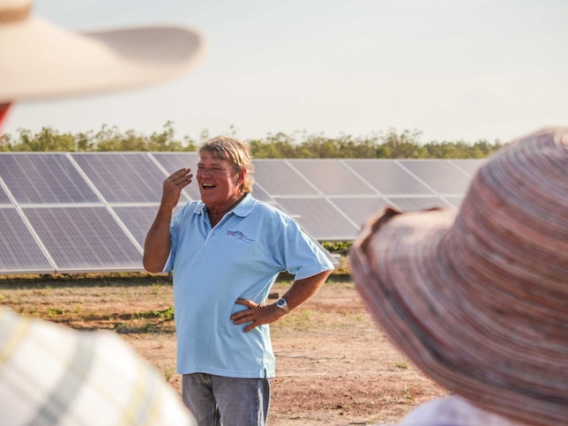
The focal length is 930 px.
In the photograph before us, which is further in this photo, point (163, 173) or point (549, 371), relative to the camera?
point (163, 173)

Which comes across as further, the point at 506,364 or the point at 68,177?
the point at 68,177

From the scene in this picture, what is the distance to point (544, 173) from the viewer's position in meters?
1.58

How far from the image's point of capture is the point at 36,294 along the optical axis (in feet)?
43.1

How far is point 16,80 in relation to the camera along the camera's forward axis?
1.23 metres

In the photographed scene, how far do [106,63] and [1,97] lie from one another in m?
0.24

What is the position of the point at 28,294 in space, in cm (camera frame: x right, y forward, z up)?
(-364, 1311, -116)

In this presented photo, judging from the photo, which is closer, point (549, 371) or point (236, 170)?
point (549, 371)

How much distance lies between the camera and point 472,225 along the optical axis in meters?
1.62

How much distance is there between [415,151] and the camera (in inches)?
1374

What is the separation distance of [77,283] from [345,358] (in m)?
6.08

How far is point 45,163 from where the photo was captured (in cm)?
1495

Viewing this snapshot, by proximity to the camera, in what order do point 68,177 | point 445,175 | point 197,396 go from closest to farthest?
point 197,396
point 68,177
point 445,175

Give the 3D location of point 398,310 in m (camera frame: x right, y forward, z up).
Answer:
(0.21, 1.70, -0.18)

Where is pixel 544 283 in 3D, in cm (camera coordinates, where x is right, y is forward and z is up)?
(43, 155, -12)

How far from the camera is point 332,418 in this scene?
7.47 metres

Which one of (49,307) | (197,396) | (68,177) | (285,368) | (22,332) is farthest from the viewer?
(68,177)

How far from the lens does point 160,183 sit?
1403 cm

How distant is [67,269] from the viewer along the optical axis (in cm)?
1145

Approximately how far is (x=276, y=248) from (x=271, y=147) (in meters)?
26.2

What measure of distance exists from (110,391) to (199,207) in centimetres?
407

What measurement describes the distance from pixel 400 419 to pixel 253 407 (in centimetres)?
297

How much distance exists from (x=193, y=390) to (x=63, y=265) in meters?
6.94
